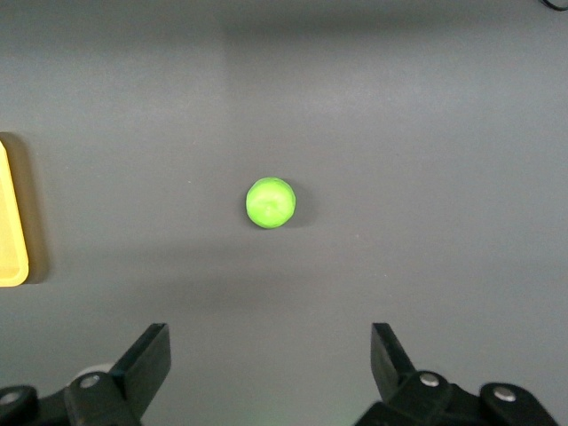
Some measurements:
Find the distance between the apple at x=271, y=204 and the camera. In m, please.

approx. 0.501 metres

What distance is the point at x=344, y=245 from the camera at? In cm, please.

approx. 58.4 centimetres

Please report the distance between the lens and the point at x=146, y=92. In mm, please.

approx. 542 millimetres

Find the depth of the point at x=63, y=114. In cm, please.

approx. 55.3 centimetres

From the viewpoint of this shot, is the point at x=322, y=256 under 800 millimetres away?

yes

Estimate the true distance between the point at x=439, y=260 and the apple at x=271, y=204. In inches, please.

approx. 12.2 inches

